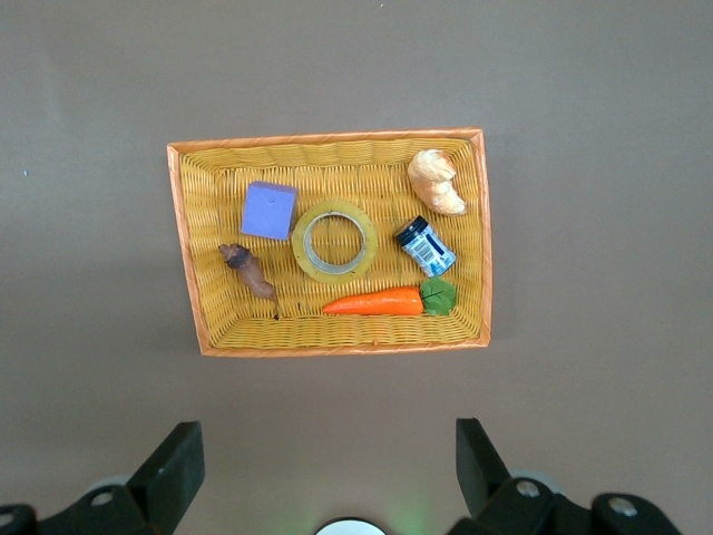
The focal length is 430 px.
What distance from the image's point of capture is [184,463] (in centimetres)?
13.3

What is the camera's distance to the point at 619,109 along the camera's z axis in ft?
1.876

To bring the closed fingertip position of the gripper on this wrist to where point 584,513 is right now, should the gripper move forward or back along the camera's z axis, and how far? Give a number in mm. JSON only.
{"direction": "back", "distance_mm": 62}

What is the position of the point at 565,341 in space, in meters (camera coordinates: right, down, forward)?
(0.305, 0.107, 0.634)

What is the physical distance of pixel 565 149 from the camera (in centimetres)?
58.4

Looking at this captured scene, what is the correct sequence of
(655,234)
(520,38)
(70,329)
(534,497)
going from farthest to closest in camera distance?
(70,329) → (655,234) → (520,38) → (534,497)

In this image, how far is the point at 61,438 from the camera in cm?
68.1

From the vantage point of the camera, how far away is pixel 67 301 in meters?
0.640

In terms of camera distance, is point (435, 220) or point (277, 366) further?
point (277, 366)

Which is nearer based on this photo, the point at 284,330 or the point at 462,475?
the point at 462,475

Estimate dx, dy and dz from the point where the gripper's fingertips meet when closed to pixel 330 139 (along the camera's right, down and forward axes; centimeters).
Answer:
(-2.4, -21.7, 35.9)

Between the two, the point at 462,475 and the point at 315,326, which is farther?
the point at 315,326

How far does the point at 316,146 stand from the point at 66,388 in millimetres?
543

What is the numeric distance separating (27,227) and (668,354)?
961mm

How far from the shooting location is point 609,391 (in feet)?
2.121

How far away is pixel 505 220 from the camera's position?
23.73 inches

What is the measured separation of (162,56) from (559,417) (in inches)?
30.44

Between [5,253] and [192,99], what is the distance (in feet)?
1.191

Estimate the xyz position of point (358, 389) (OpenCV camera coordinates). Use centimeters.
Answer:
(-0.2, 18.3, 65.5)

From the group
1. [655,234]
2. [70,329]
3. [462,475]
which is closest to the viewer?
[462,475]

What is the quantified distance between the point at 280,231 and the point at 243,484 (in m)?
0.426

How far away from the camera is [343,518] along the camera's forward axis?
2.278 feet

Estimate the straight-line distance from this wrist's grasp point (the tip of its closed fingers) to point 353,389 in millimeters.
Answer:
506

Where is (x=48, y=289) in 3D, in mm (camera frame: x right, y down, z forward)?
(-464, 30, 637)

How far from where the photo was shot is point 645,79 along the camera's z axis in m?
0.564

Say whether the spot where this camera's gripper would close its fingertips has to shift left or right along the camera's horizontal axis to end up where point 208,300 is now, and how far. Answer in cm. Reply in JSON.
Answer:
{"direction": "left", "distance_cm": 19.1}

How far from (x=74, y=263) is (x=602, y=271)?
768 mm
